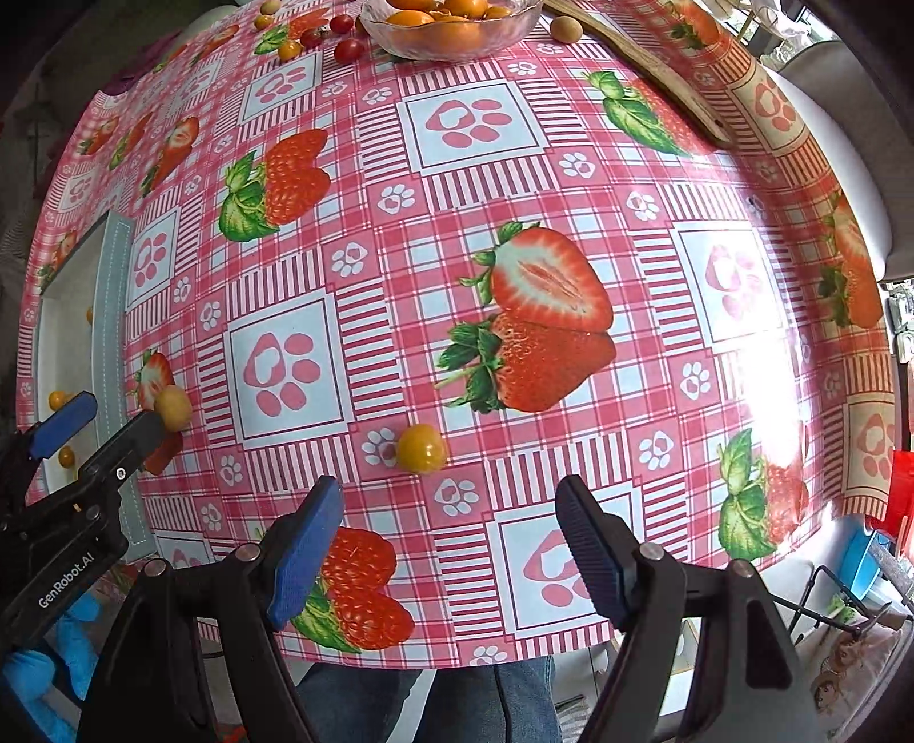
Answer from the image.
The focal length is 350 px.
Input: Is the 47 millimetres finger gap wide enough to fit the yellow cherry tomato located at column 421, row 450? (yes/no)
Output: Yes
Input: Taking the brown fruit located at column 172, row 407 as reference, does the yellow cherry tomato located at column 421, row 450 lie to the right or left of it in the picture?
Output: Right
